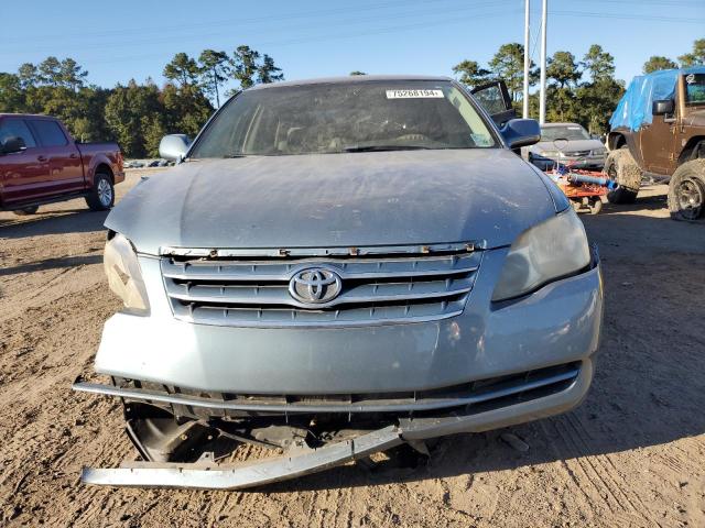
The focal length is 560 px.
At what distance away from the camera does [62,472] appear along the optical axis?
2.34 m

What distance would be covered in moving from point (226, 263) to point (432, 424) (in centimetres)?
86

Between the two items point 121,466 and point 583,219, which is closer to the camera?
point 121,466

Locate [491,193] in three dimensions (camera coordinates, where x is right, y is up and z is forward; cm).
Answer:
(53, 27, 215)

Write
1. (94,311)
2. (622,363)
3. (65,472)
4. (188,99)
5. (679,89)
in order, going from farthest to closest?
(188,99), (679,89), (94,311), (622,363), (65,472)

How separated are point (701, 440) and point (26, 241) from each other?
8.89 metres

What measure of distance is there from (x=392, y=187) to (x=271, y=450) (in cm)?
121

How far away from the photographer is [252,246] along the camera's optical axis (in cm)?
189

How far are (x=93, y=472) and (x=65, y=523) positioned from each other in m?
0.20

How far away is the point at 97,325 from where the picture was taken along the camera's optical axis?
4309 millimetres

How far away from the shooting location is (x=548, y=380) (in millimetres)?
1871

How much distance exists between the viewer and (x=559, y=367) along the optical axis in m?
1.90

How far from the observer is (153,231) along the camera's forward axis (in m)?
2.05

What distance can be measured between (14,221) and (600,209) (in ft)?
36.0

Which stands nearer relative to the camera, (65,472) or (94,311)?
(65,472)

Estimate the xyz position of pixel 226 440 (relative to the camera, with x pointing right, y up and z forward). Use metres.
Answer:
(-0.55, -0.77, 2.42)

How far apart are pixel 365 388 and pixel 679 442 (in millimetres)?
1562

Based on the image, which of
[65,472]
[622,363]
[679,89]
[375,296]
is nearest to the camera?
[375,296]

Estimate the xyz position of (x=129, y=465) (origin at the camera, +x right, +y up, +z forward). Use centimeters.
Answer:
(-80, -73, 201)

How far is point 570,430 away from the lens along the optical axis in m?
2.53

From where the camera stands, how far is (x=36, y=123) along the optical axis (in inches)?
403

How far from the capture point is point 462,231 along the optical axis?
1.89 meters

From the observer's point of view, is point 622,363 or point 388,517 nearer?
point 388,517
